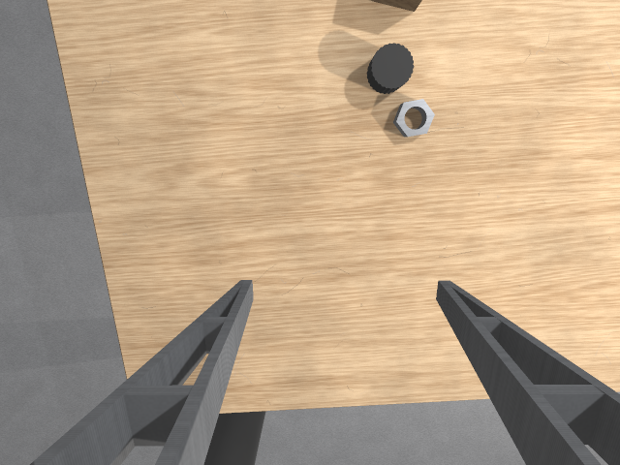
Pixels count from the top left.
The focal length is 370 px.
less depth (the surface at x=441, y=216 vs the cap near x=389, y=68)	cap near x=389, y=68
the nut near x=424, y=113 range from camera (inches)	11.0
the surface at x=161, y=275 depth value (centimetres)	32.8
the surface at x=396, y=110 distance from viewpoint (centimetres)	28.9
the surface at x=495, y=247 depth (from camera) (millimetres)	312
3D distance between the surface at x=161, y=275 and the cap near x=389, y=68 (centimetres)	25.3
